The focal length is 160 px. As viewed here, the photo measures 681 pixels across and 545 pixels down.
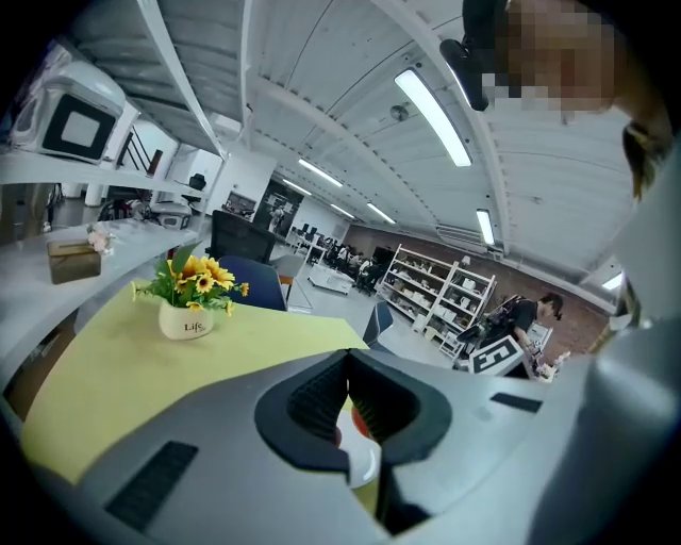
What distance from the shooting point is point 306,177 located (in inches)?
180.79

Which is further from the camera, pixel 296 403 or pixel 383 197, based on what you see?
pixel 383 197

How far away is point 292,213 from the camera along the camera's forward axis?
197.38 inches

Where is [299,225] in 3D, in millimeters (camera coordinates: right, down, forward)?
(-1356, -1430, 4846)

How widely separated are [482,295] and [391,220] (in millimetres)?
3191

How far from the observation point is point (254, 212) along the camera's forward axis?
459.7 centimetres

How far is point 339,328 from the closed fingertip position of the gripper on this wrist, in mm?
578

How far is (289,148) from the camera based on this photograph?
3535 millimetres

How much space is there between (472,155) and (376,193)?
9.587ft

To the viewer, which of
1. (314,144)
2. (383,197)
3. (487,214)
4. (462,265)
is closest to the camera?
(487,214)

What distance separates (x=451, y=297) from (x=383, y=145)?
3801 mm

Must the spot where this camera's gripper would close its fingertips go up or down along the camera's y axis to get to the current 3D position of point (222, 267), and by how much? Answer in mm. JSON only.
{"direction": "up", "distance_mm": 67}

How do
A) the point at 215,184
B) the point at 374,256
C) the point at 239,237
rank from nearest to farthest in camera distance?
the point at 239,237 < the point at 215,184 < the point at 374,256

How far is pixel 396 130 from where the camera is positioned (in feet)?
5.899

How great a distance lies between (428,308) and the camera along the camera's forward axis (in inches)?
154.31

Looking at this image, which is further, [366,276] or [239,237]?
[366,276]

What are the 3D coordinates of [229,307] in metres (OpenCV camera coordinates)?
(-0.243, 0.078, 0.299)

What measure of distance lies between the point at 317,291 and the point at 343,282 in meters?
0.760

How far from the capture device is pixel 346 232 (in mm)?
5406

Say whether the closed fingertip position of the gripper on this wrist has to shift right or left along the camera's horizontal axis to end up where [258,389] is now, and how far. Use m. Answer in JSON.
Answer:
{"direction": "left", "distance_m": 0.047}

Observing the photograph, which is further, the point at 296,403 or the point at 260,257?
the point at 260,257

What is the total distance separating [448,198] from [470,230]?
1.283 meters

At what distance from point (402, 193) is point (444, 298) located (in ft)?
9.075

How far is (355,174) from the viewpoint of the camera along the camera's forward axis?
366.8 cm

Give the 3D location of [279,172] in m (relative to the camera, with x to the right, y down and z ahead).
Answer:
(-2.039, -3.144, 4.514)

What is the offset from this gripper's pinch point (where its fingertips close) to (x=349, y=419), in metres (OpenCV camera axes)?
(0.005, 0.246, 0.144)

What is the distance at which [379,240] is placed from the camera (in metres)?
5.115
